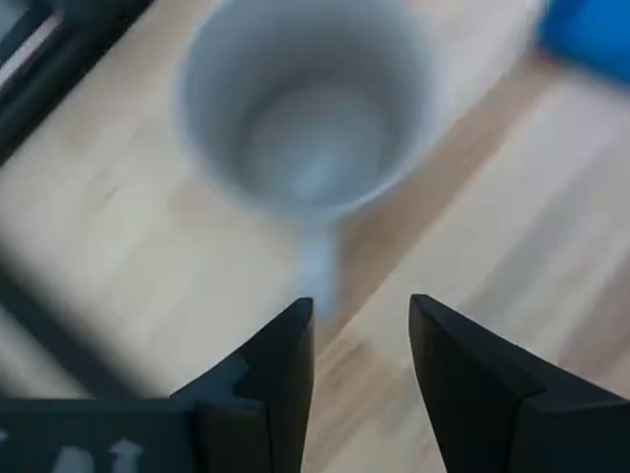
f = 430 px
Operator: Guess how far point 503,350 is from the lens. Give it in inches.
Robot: 2.9 inches
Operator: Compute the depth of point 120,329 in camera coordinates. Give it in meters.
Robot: 0.256 meters
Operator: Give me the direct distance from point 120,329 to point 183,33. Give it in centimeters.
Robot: 19.1 centimeters
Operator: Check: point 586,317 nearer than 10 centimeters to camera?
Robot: no
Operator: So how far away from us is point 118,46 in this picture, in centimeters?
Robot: 27.7 centimeters
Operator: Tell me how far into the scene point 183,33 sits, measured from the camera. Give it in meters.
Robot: 0.276 meters
